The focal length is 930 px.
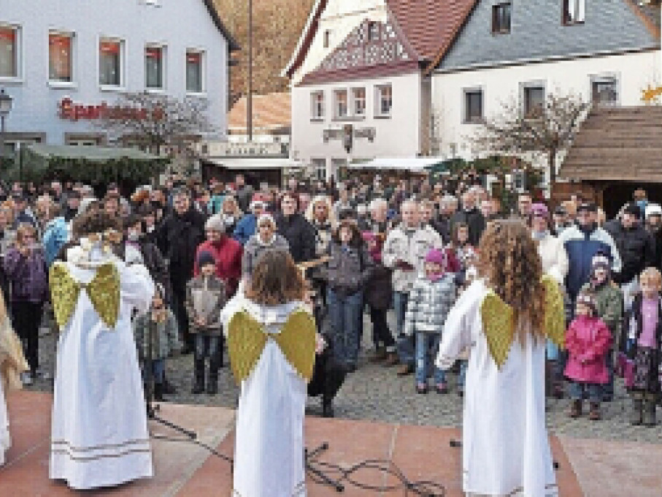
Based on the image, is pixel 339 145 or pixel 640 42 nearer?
pixel 640 42

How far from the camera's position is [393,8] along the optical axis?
37325mm

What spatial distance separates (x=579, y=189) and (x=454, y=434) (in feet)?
41.7

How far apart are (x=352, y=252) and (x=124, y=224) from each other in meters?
2.51

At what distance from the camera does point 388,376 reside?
10301 mm

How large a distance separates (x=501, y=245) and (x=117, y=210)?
661cm

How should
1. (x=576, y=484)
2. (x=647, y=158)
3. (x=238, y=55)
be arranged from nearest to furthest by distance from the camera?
1. (x=576, y=484)
2. (x=647, y=158)
3. (x=238, y=55)

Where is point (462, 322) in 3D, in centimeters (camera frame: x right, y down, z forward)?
(82, 46, 585)

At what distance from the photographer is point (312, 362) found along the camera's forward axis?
5.70 meters

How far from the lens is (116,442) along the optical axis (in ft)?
19.3

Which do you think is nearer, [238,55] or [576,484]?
[576,484]

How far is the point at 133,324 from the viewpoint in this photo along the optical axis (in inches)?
342

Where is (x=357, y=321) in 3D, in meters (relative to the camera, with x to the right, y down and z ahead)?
(0.29, 0.81, 10.33)

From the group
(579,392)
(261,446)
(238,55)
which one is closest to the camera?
(261,446)

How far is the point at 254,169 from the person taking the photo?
1311 inches

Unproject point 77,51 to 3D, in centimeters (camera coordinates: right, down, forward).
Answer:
(-771, -597, 2800)

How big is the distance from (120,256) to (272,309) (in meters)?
2.56

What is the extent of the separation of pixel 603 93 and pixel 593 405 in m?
22.2

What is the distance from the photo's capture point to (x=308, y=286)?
256 inches

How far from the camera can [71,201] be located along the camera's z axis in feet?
44.6

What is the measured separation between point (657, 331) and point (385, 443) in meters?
3.02

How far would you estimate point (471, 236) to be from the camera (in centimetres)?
1143
